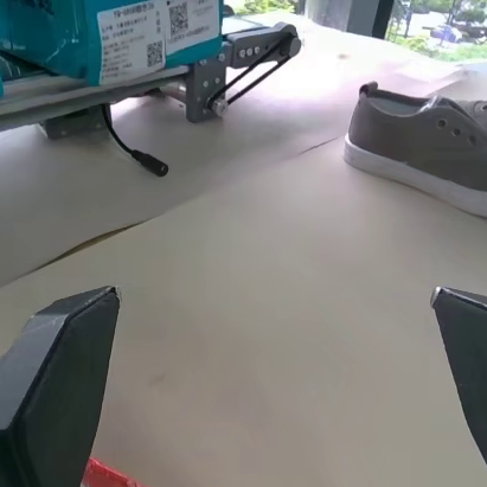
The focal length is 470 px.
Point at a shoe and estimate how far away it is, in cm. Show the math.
Location: (424, 143)
Edge pixels: (437, 197), (470, 116)
Size in the image = √((470 - 437)² + (197 - 116)²) = 87 px
Actual size ≈ 6.3 cm
Depth = focal length × actual size / size in the image = 470 × 6.3 / 87 = 34.0 cm
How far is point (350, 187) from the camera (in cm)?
37.6
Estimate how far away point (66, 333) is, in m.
0.077
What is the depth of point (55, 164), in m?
0.380
